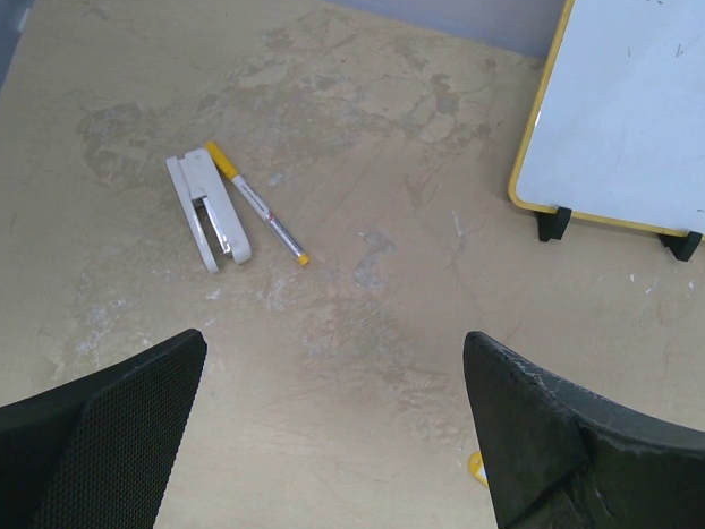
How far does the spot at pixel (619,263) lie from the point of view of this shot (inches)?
17.8
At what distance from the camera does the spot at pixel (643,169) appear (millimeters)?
411
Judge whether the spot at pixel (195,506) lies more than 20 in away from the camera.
No
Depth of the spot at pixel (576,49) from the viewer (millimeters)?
369
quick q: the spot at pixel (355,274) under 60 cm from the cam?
Yes
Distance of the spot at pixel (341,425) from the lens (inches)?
14.8
